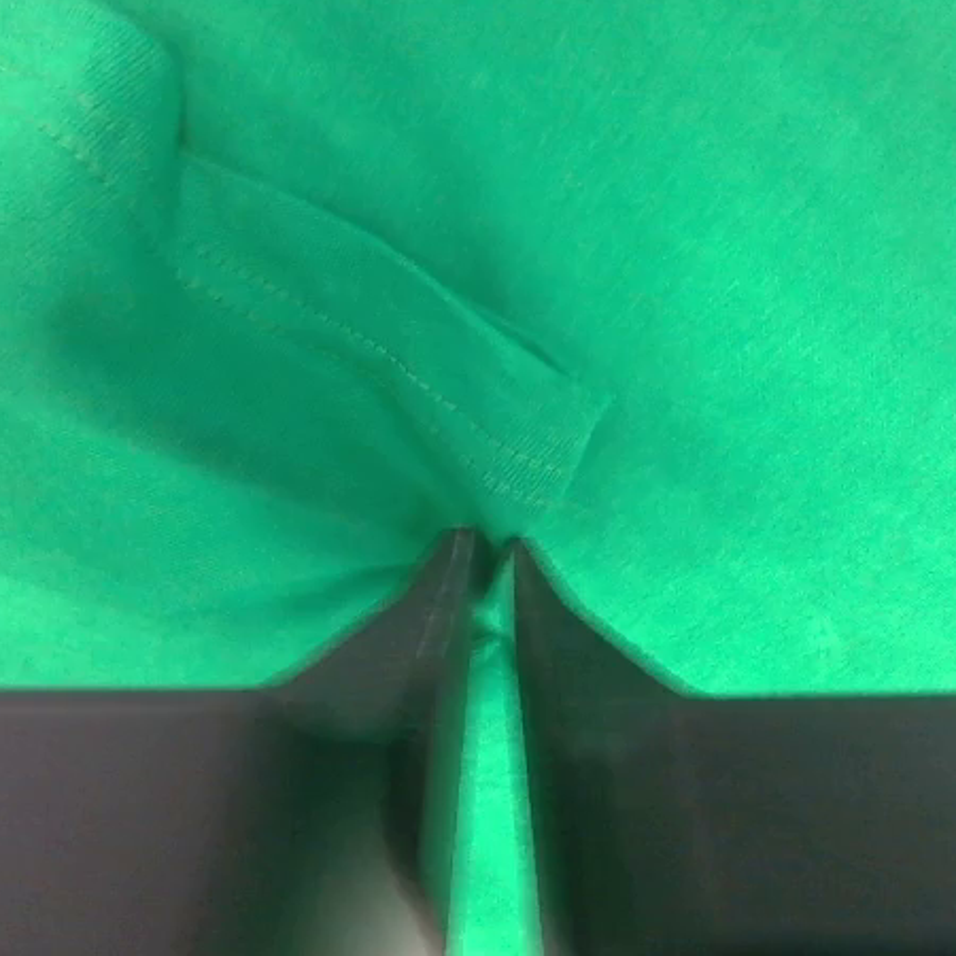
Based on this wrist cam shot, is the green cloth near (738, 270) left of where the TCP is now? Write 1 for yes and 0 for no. 0
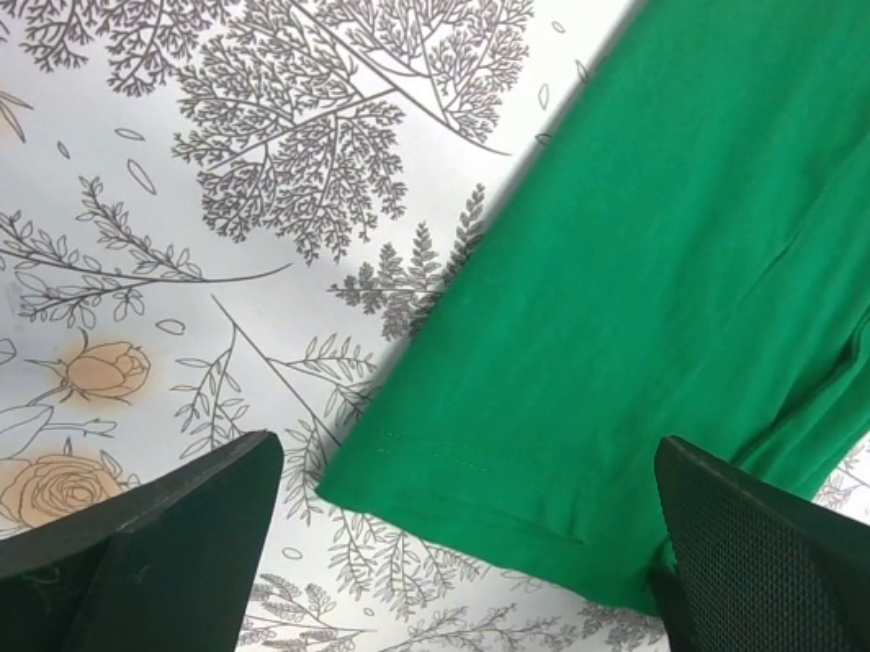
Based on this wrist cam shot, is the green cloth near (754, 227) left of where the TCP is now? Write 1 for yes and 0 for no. 0
